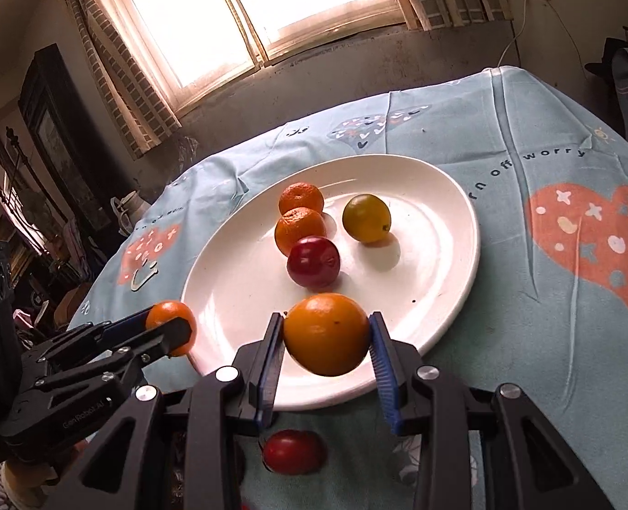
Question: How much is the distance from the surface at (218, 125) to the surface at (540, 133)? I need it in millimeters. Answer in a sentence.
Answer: As the crow flies, the surface at (218, 125) to the surface at (540, 133) is 1180 mm.

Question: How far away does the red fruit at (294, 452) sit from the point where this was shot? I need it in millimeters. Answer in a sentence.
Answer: From where the picture was taken, the red fruit at (294, 452) is about 122 mm away.

